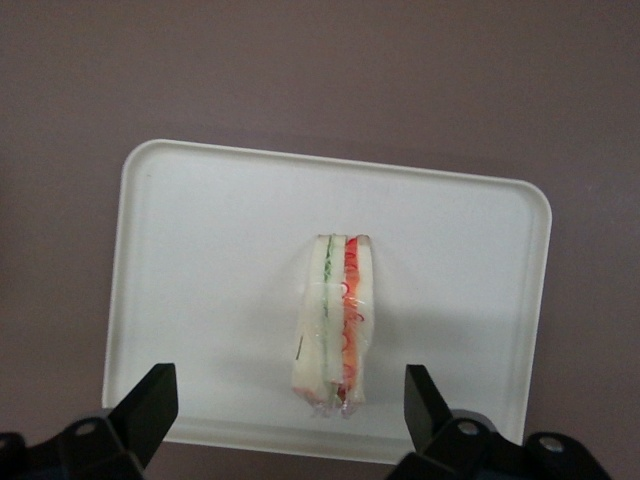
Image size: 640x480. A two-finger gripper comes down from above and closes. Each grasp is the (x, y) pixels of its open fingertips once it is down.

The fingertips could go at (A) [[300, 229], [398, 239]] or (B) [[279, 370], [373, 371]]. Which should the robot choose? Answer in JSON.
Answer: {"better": "B", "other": "slips"}

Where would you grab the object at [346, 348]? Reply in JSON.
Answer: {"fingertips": [[287, 319], [382, 331]]}

